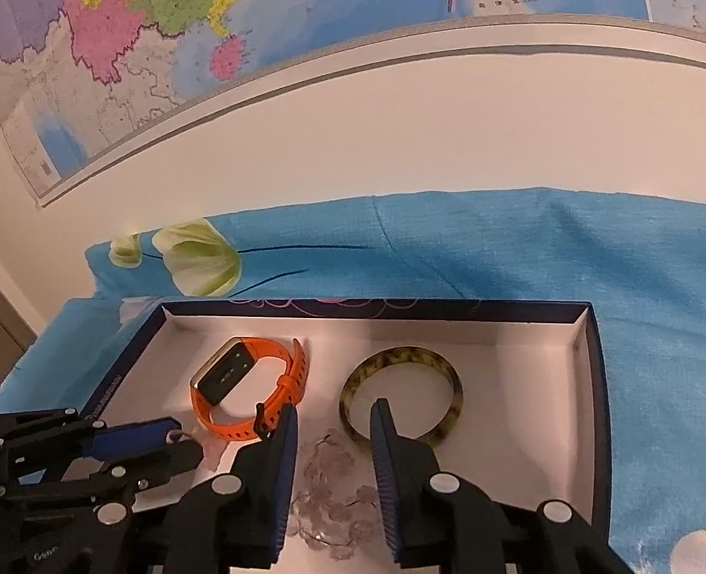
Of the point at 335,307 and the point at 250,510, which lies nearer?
the point at 250,510

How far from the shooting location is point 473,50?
17.9cm

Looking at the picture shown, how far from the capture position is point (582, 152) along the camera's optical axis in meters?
0.192

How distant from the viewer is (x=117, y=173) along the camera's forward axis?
354 mm

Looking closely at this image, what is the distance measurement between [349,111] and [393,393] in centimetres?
18.0

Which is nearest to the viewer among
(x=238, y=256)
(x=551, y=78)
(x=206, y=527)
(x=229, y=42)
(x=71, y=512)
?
(x=206, y=527)

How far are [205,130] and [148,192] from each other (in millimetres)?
127

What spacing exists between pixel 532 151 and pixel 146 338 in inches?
12.05

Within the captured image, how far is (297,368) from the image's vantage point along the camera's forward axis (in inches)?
7.96

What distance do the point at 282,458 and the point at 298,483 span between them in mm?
91

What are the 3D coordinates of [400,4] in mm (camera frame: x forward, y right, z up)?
(174, 30, 165)

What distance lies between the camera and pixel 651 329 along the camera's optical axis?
160 mm

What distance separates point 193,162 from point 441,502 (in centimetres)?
33.3

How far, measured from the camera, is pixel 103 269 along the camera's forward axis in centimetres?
45.6

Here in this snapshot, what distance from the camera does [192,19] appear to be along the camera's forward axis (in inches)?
8.31

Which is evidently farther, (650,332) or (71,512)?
(650,332)

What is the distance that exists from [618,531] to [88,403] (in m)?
0.318

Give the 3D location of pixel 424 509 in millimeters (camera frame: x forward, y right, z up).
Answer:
(70, 16, -47)

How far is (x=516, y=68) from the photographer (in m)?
0.177

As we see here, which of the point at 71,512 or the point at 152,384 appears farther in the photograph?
the point at 152,384

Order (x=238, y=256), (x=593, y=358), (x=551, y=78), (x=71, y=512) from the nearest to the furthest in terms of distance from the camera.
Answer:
(x=71, y=512) → (x=593, y=358) → (x=551, y=78) → (x=238, y=256)

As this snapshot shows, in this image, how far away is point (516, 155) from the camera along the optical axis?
21.3 centimetres

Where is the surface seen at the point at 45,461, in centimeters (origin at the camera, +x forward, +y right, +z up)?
(13.5, -16.3, -8.9)
